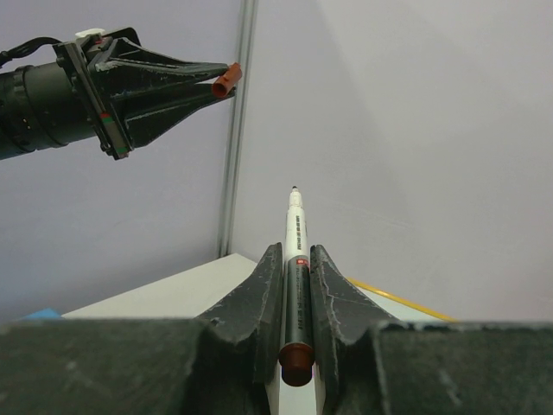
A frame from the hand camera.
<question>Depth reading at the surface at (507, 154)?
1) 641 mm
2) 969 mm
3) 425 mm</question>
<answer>1</answer>
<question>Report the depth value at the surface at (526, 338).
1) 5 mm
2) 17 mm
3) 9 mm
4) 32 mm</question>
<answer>4</answer>
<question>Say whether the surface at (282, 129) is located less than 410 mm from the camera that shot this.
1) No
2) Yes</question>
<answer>1</answer>
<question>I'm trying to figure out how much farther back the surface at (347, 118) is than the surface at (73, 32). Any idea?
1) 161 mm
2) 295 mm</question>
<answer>1</answer>
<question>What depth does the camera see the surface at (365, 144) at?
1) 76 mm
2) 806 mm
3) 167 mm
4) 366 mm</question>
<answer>2</answer>
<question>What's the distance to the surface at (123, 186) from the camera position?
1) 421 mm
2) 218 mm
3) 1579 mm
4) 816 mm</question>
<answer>4</answer>
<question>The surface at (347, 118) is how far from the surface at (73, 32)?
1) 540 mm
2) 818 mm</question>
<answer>1</answer>
